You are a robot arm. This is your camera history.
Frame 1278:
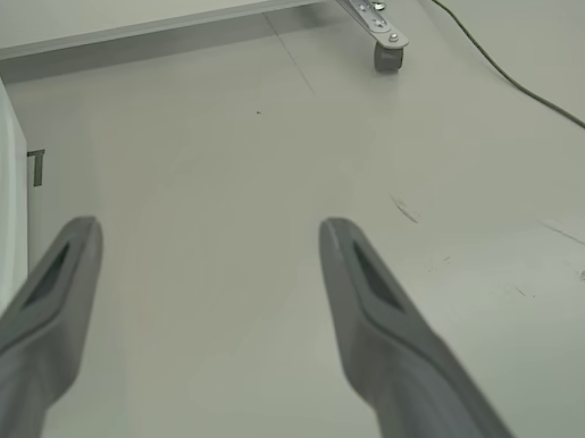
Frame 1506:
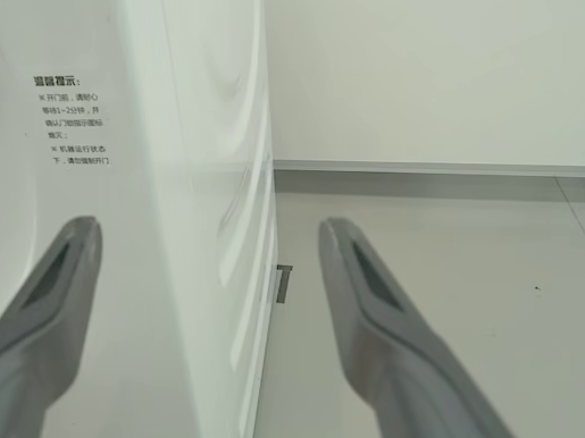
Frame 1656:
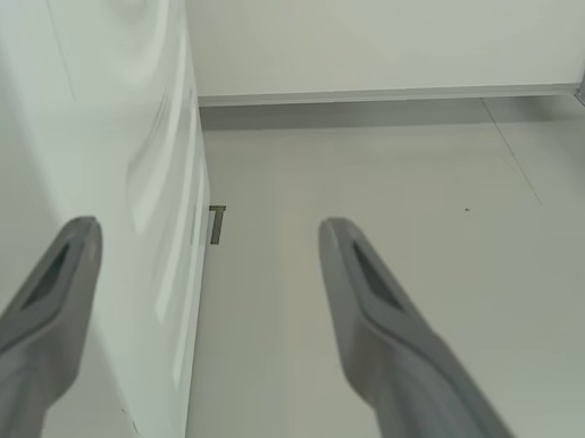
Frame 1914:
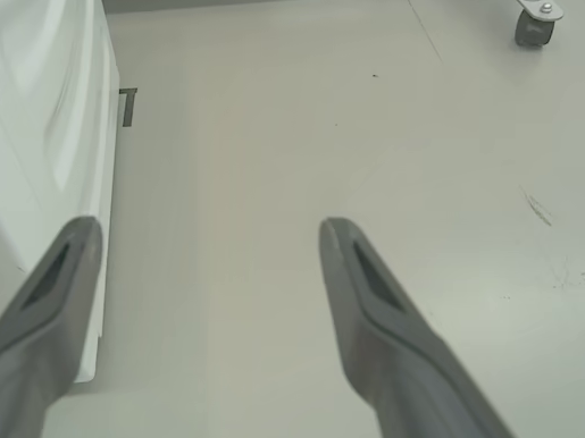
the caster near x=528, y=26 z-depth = 87.8 centimetres
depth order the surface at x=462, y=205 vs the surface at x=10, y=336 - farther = the surface at x=462, y=205
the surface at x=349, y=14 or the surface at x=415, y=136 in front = the surface at x=415, y=136
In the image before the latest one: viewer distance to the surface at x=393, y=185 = 90.6 centimetres
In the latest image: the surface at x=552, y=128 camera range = 79.2 centimetres
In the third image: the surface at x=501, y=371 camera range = 65.0 centimetres
